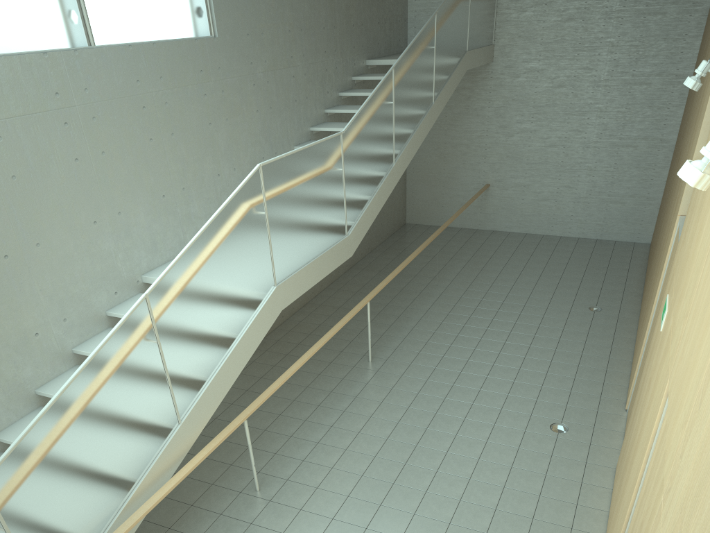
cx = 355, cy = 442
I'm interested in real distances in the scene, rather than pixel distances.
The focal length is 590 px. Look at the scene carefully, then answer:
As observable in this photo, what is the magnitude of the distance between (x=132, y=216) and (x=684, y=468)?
5364 mm

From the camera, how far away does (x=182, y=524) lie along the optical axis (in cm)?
523

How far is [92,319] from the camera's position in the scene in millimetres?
5439

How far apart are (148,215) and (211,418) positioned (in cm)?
216

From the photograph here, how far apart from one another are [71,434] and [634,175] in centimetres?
1036

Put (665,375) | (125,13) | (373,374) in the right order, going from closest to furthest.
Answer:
(665,375), (125,13), (373,374)

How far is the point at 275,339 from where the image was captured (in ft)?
26.8

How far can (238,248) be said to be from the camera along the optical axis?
468cm

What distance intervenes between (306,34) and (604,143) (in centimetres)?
550

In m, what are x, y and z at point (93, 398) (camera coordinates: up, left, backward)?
(0.27, 1.62, -3.66)

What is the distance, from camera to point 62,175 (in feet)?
15.9

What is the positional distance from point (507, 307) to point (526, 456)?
11.9 feet

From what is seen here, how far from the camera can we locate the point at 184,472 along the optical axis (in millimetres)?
4442

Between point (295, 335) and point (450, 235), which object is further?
point (450, 235)

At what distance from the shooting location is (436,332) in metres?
8.12

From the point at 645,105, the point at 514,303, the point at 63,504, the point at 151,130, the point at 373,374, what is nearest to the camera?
the point at 63,504

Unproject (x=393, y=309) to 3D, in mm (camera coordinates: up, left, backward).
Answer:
(1998, -575, -8805)

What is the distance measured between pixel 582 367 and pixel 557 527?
2908 millimetres

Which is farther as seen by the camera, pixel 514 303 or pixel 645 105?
pixel 645 105

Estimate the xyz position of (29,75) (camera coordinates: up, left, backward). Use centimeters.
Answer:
(275, 245, -443)

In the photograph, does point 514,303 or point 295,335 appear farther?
point 514,303

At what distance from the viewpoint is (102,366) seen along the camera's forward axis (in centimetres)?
367

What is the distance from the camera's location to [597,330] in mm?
7953
